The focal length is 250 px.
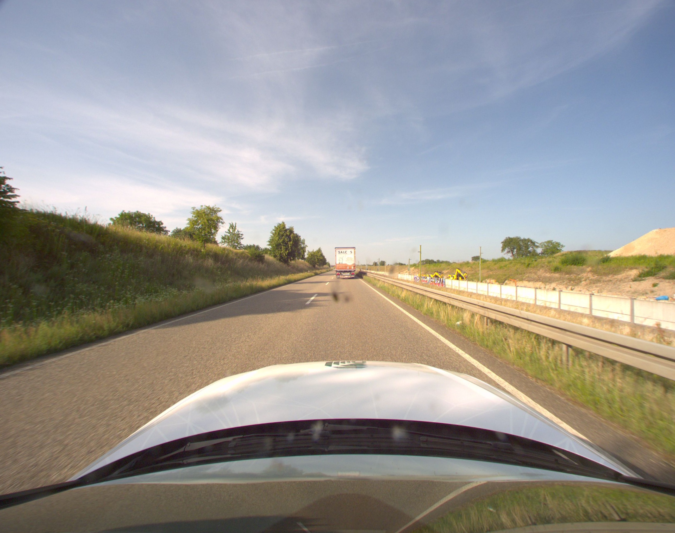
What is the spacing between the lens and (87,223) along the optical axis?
12.7 meters

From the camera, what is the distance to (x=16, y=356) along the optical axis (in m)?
4.36

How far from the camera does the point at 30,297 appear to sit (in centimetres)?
750

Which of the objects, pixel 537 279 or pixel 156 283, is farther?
pixel 537 279

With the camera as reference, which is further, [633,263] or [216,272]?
[633,263]

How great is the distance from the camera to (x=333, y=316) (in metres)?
7.99

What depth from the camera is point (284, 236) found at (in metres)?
47.9

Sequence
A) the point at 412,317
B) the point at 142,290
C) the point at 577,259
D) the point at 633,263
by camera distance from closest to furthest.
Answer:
the point at 412,317
the point at 142,290
the point at 633,263
the point at 577,259

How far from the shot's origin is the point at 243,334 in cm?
592

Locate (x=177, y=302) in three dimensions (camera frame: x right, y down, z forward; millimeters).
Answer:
(-5859, 1308, 8997)

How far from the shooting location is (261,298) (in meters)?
13.2

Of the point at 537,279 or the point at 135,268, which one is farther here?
the point at 537,279

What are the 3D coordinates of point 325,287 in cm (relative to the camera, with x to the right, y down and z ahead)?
(-135, 172, 1987)

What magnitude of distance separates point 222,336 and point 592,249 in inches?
3773

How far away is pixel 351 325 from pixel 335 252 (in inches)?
973

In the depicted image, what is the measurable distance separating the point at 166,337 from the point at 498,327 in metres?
7.44

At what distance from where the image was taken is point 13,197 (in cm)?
882

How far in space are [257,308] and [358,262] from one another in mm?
22251

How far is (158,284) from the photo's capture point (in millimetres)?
12707

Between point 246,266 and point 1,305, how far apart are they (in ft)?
68.4

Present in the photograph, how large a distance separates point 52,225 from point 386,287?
16027mm

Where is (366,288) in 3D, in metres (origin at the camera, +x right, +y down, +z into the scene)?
(1.75, 1.68, 18.01)

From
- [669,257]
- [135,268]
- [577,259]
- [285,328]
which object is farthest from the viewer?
[577,259]
